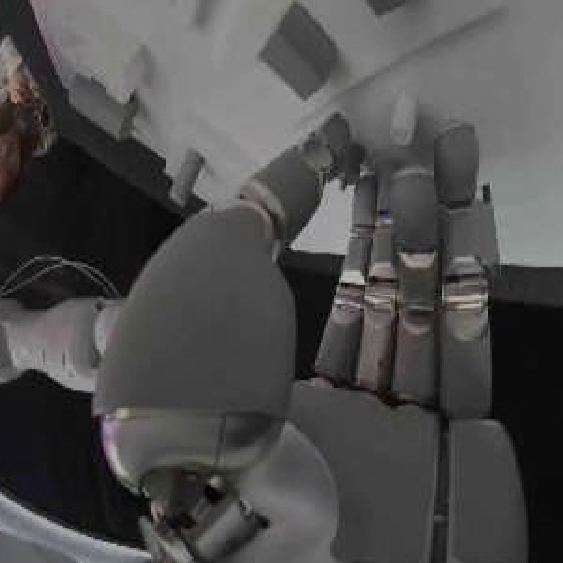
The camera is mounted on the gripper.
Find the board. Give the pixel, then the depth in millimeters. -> column 508, row 109, 62 millimeters
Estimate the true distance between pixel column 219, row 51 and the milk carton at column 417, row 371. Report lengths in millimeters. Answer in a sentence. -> I can't answer that: there isn't a milk carton in the photo.
